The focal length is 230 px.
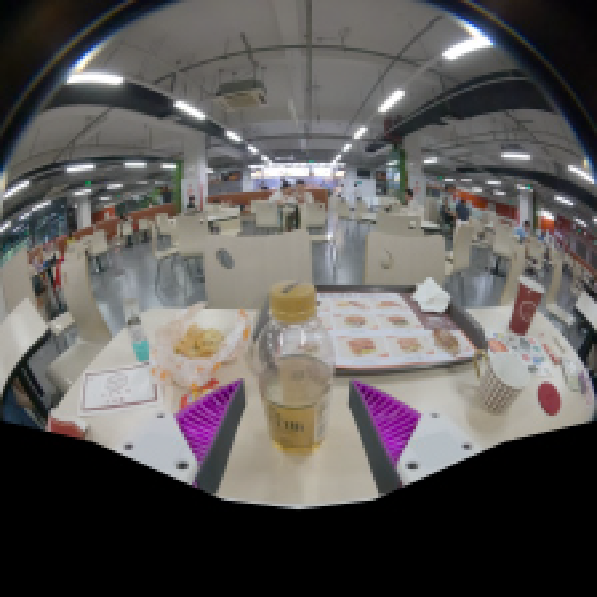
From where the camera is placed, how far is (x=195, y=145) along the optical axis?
530.1 centimetres

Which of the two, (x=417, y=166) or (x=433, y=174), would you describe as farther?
(x=433, y=174)

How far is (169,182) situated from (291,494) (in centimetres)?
854.5

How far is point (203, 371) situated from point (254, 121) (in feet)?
23.102

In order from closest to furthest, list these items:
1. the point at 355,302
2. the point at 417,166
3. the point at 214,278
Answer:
the point at 355,302
the point at 214,278
the point at 417,166

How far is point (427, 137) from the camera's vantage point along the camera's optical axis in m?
4.756

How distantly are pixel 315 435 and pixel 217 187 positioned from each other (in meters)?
7.959

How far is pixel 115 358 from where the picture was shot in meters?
0.320

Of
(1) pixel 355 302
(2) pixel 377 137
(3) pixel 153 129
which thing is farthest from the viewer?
(2) pixel 377 137

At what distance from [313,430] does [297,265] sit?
22.78 inches

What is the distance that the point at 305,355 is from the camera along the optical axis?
14.3cm

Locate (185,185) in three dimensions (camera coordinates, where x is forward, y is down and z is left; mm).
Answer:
(5781, -3362, 3446)

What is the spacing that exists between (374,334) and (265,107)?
6250 millimetres

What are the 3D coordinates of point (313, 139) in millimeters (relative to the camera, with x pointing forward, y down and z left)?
(6452, -5234, -438)

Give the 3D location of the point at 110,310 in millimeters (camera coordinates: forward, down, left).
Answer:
(2191, 168, 2390)

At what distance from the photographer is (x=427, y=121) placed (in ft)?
10.942

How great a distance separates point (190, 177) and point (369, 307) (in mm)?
7210

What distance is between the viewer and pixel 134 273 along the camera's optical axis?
3434mm

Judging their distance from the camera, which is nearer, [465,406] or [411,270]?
[465,406]

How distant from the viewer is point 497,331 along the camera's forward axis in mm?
374

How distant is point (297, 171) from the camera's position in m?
6.733

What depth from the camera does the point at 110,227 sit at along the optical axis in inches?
190.99

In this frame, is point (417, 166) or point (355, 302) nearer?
point (355, 302)
